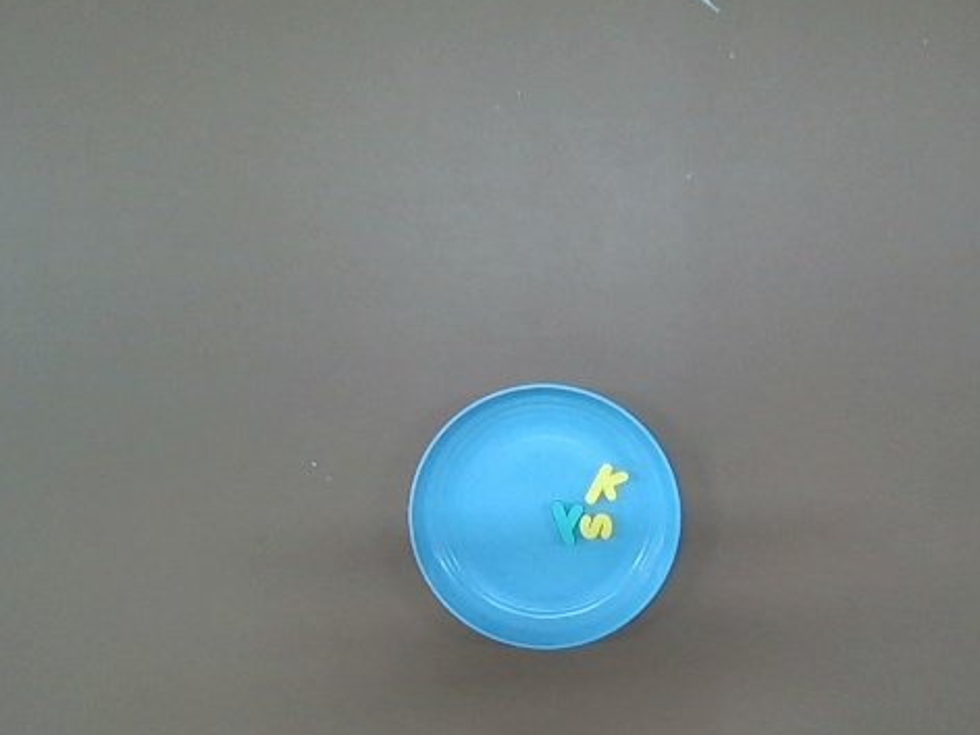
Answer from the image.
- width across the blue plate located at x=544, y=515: 19.9 centimeters.
